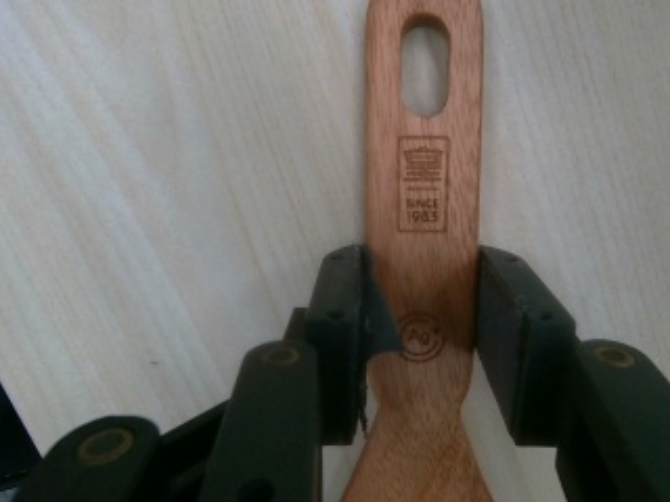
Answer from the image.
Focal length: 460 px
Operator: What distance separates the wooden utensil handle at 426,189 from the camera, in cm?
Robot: 8.8 cm
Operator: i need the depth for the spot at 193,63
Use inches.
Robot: 4.2 in
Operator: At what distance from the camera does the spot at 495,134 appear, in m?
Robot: 0.104 m
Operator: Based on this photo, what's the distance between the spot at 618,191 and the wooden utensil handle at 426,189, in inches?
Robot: 2.2 in
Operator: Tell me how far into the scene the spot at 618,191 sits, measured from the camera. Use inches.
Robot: 4.2 in
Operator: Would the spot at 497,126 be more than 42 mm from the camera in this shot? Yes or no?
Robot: yes
